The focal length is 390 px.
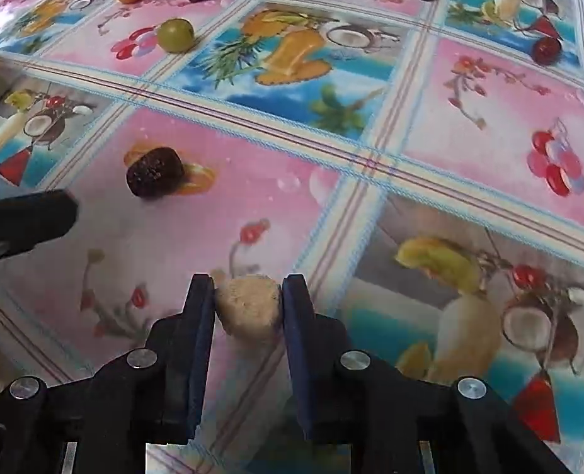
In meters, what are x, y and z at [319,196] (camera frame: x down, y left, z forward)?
(-0.018, -0.012, 0.169)

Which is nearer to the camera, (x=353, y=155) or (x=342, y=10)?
(x=353, y=155)

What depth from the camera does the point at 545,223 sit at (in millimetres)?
156

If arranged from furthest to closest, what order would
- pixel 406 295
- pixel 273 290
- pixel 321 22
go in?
1. pixel 321 22
2. pixel 406 295
3. pixel 273 290

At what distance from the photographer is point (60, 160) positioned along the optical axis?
18.6 centimetres

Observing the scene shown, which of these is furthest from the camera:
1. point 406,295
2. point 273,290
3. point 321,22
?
point 321,22

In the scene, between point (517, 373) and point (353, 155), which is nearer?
point (517, 373)

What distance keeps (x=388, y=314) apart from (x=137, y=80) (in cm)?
20.0

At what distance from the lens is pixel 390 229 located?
0.522ft

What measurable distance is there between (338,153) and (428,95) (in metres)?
0.07

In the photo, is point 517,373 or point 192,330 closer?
point 192,330

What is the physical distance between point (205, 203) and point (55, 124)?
126mm

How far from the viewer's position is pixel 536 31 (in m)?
0.24

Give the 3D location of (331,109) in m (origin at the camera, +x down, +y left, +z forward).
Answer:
(-0.067, -0.022, 0.197)

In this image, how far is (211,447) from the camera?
11.8 cm

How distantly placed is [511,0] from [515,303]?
278 millimetres

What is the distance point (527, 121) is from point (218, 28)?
8.64 inches

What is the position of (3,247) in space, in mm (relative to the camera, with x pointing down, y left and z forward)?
(6, 82, 89)

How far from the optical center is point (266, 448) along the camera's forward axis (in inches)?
4.64

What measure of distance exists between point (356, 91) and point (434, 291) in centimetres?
12.1

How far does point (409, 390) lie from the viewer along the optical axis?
7.3 cm

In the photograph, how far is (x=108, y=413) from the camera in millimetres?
62

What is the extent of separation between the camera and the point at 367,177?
17.3 cm
